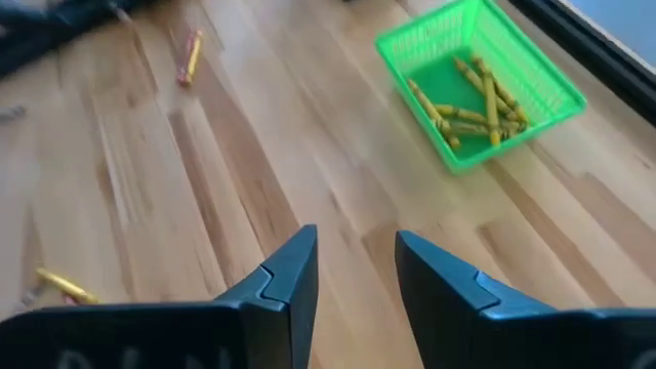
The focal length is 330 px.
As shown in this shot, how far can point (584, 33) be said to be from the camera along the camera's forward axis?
0.320 meters

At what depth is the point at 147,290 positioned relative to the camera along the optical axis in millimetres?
328

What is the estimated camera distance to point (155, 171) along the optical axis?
0.378 m

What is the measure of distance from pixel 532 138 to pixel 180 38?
0.447 m

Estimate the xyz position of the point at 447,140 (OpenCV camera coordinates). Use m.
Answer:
(0.108, -0.042, 0.317)

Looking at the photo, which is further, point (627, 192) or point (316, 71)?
point (316, 71)

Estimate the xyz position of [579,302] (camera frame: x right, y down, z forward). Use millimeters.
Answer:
(190, 92, 256)

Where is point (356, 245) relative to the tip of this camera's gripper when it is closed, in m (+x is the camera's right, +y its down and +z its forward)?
(0.009, 0.037, 0.196)

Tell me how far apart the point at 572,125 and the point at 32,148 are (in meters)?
0.626

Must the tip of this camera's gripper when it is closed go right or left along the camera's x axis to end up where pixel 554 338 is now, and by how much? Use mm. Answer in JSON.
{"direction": "right", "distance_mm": 18}

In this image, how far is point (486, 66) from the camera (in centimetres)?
33.0

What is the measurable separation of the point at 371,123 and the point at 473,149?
10.3 centimetres

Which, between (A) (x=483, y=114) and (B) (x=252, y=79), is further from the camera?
(B) (x=252, y=79)

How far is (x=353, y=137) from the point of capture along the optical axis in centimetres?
34.6

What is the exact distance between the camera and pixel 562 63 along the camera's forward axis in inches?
12.92

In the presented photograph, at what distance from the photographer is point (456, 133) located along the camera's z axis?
0.317 meters

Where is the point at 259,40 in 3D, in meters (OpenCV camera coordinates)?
(-0.095, -0.183, 0.421)

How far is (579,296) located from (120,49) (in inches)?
23.81

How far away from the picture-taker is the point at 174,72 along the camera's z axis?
429 millimetres

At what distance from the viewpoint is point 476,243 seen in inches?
11.26

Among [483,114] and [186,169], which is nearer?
[483,114]

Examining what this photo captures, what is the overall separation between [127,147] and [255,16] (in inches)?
9.14

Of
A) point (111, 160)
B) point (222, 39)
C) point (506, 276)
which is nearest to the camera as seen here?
point (506, 276)

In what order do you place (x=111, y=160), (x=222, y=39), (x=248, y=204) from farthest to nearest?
(x=222, y=39), (x=111, y=160), (x=248, y=204)

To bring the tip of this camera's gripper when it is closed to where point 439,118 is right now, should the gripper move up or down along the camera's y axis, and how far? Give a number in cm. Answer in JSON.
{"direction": "up", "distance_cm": 8.3}

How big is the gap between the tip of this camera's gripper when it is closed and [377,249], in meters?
0.197

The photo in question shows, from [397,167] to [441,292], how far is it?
0.257 metres
